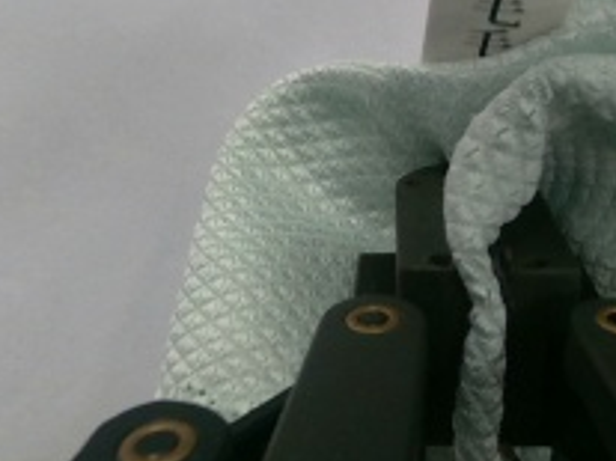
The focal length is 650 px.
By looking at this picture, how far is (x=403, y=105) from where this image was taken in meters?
0.093

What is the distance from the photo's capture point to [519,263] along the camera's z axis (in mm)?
79

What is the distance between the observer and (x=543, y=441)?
82 millimetres

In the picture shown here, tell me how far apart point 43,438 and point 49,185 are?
1.72 inches

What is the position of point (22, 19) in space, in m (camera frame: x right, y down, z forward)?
(-0.055, -0.041, 0.138)

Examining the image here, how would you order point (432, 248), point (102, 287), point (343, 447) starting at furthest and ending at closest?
point (102, 287) > point (432, 248) > point (343, 447)

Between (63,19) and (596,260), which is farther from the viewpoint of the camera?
(63,19)

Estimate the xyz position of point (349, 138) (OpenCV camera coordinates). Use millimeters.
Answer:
(7, -14, 101)

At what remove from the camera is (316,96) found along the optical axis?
0.099 meters

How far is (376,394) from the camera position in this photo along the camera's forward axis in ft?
0.212

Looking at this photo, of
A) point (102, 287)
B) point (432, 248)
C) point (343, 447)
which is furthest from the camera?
point (102, 287)

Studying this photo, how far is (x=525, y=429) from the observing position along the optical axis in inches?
3.23

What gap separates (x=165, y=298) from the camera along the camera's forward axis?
11.2cm

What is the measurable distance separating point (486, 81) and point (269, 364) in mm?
50

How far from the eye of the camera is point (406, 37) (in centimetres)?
13.1

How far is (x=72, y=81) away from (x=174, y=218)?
3.6cm

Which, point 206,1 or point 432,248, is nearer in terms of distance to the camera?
point 432,248

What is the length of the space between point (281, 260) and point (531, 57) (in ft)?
0.153

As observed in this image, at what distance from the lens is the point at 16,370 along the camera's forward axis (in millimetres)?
113

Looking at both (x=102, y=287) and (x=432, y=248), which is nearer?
(x=432, y=248)

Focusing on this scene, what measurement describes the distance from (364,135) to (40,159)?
0.062m

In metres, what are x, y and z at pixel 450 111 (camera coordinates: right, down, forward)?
(0.020, -0.017, 0.089)
